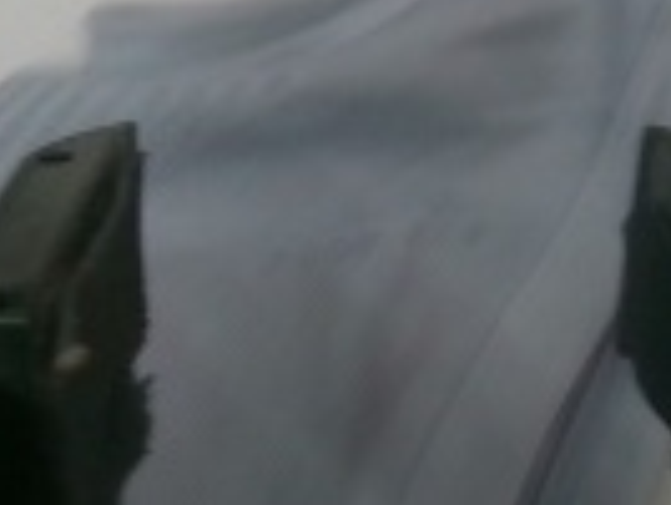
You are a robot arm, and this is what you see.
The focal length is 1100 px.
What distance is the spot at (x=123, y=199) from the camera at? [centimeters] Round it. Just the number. 9
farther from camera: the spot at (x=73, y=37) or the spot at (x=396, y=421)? spot at (x=73, y=37)
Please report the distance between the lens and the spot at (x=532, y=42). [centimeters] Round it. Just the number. 19
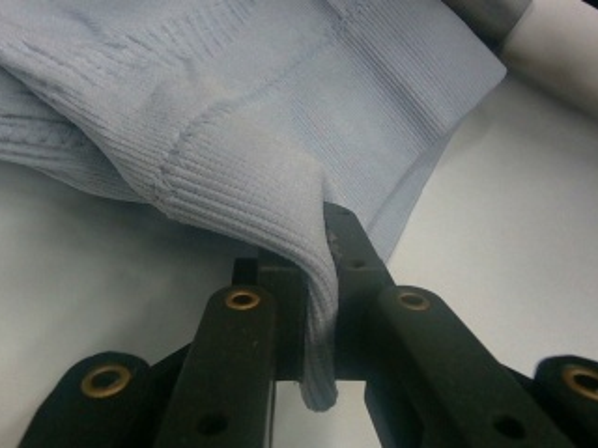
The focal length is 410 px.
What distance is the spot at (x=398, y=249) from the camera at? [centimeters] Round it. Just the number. 15
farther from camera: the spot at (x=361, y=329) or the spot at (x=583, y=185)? spot at (x=583, y=185)
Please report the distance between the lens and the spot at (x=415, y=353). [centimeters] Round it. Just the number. 6
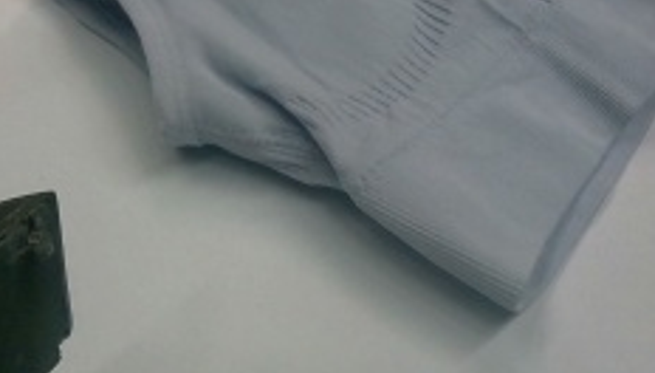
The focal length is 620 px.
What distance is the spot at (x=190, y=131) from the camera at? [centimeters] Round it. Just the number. 22
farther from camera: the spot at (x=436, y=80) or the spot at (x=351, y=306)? spot at (x=436, y=80)
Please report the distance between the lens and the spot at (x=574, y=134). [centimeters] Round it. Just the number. 25
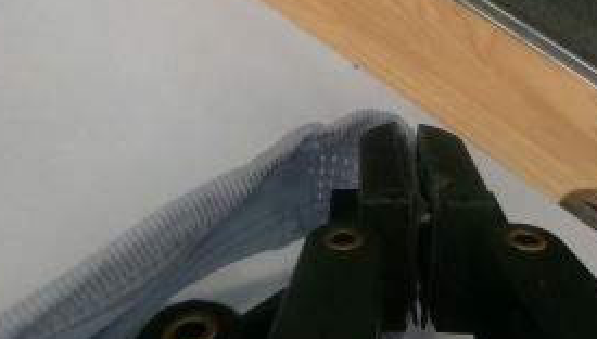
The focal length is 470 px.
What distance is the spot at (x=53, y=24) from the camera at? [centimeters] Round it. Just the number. 26
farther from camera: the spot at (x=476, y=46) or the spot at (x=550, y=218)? spot at (x=476, y=46)
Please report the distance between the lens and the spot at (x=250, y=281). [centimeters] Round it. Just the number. 20
